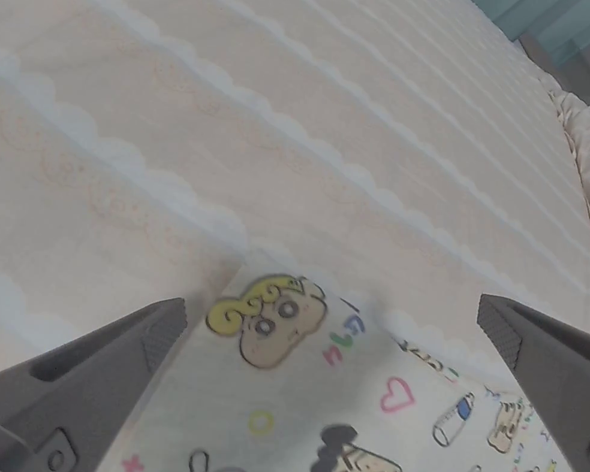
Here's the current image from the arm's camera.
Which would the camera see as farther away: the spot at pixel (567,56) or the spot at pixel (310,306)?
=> spot at pixel (567,56)
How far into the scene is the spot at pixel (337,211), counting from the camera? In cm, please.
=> 18.2
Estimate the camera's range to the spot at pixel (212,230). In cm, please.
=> 14.5
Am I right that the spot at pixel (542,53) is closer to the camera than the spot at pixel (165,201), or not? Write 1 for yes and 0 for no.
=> 0
